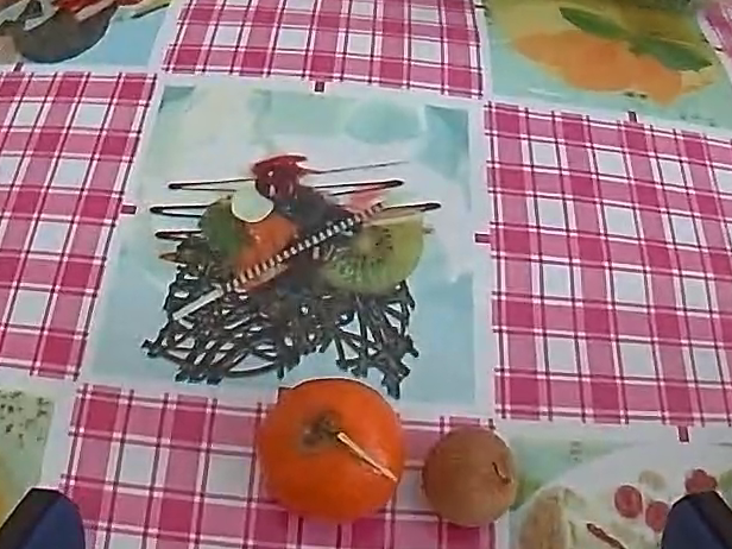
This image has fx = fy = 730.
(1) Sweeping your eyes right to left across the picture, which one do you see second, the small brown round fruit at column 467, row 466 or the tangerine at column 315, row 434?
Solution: The tangerine.
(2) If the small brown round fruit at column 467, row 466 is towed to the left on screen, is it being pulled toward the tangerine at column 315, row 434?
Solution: Yes.
